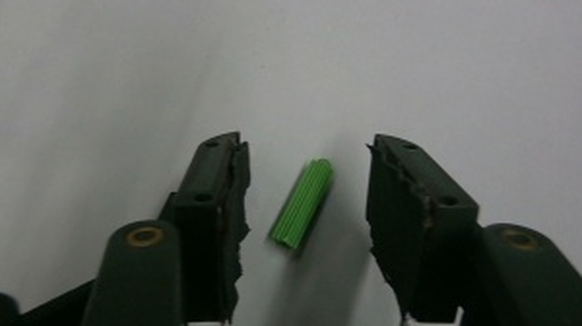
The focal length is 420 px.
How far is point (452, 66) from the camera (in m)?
0.132
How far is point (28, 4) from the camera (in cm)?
12.9
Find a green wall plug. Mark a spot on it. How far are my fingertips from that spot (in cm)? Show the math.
Where the fingertips would meet: at (303, 183), depth ≈ 11.4 cm
Green wall plug: at (301, 206), depth ≈ 11.1 cm
Forward = object depth − fingertip depth = 11.1 − 11.4 = -0.3 cm
Right of the fingertips ≈ -0.1 cm
Down from the fingertips ≈ 0.6 cm
Distance = √(forward² + right² + down²) = √((-0.3)² + (-0.1)² + 0.6²) = 0.7 cm
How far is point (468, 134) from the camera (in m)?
0.124
